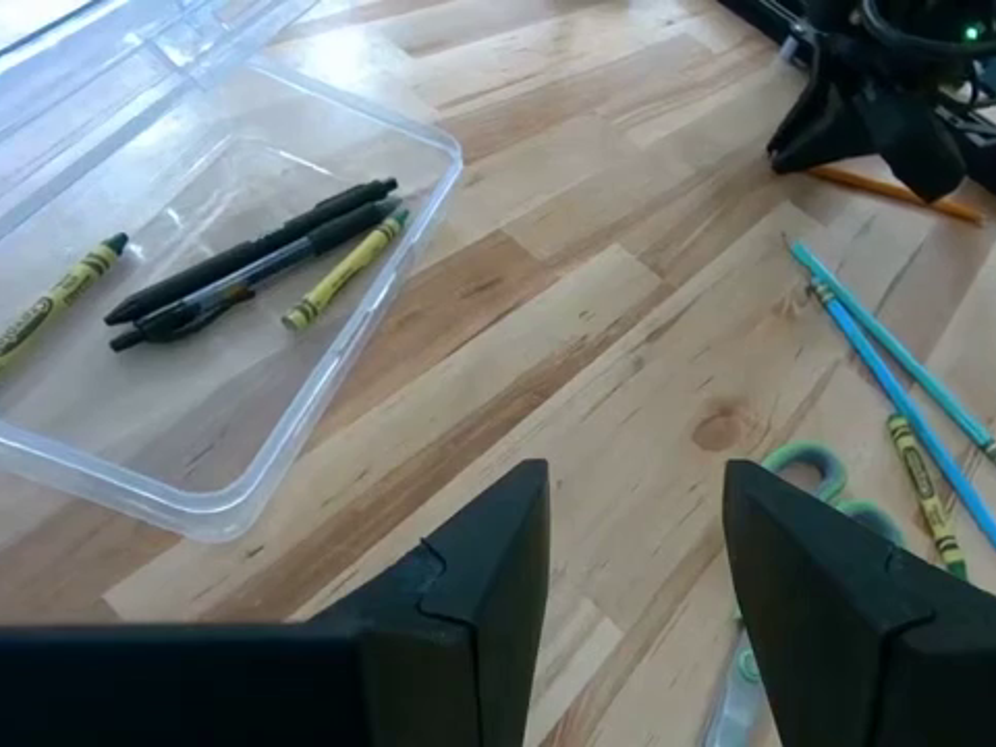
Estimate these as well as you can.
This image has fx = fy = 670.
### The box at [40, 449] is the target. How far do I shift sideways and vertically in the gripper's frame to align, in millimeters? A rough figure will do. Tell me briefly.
Move the gripper 195mm left and 44mm down.

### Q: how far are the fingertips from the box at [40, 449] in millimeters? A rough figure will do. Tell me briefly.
Estimated at 226mm.

